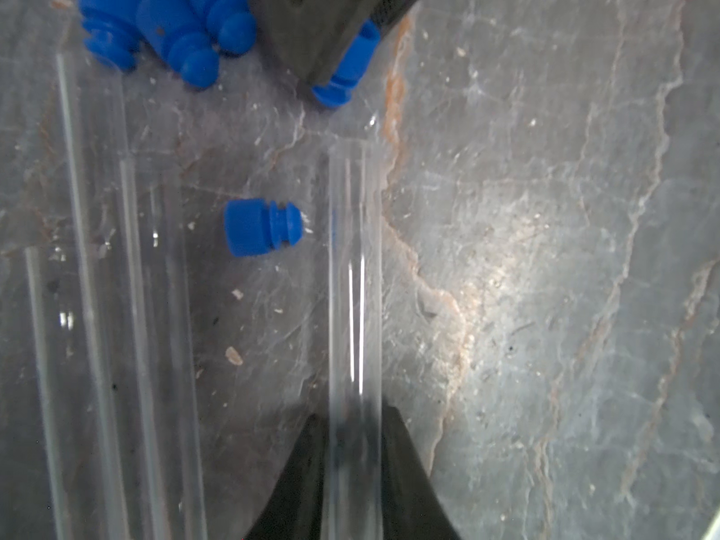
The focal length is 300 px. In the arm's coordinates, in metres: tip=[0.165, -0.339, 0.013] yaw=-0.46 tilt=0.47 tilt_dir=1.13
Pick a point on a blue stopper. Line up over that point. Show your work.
Blue stopper: at (261, 226)
Going straight down, the gripper lands at: (348, 433)
Offset right in the image ≈ -0.024 m
Offset up in the image ≈ 0.060 m
Image right, in the arm's axes = (cos(yaw), sin(yaw)) = (cos(-0.46), sin(-0.46)) = (0.896, -0.444)
Image up, in the arm's axes = (-sin(yaw), cos(yaw)) = (0.444, 0.896)
Move = offset right · image right + offset up · image up = -0.024 · (0.896, -0.444) + 0.060 · (0.444, 0.896) = (0.005, 0.064) m
Target = tip + move = (0.165, -0.339) + (0.005, 0.064) = (0.170, -0.275) m
Length of the move = √(0.005² + 0.064²) = 0.064 m
Lined up before moving (within 0.02 m)? 0.064 ≥ 0.02, so no
